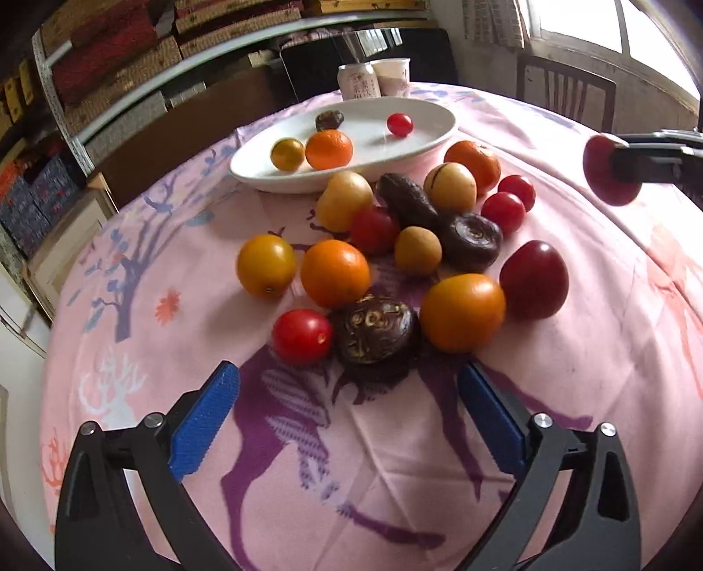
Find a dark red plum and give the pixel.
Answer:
[608, 175]

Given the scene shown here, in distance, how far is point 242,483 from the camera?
98 mm

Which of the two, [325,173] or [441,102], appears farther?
[441,102]

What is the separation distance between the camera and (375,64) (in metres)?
0.328

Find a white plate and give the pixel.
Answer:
(421,145)

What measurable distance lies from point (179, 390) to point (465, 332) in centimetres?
16.2

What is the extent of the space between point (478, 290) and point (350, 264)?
0.061 m

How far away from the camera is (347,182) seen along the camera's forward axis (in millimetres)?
164

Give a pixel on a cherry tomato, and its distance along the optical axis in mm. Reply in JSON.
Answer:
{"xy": [302, 336], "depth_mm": 116}

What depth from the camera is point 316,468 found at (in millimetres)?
100

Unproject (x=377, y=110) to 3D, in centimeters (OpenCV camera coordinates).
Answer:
(4.2, -25.3, 32.2)

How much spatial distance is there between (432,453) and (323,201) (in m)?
0.152

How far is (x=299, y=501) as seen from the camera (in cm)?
9.0

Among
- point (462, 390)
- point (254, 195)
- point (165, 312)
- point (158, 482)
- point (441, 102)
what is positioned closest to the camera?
point (158, 482)

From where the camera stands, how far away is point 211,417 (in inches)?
3.28

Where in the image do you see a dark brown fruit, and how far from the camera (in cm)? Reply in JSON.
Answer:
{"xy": [374, 333], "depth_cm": 11.5}

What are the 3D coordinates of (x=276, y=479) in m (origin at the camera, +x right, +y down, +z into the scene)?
(-0.032, 0.087, 0.098)

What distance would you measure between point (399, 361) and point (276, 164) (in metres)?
0.231

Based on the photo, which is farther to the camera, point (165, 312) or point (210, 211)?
point (210, 211)

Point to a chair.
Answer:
[567,92]

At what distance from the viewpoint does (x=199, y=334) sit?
160 mm

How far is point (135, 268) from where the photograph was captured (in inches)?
9.34
